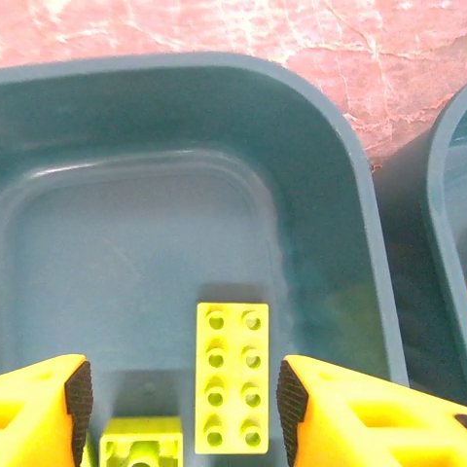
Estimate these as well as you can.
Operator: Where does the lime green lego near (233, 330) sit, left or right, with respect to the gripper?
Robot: right
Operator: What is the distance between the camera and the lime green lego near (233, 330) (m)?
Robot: about 0.168m
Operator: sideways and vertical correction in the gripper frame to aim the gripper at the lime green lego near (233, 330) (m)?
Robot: 0.021m to the right / 0.040m down
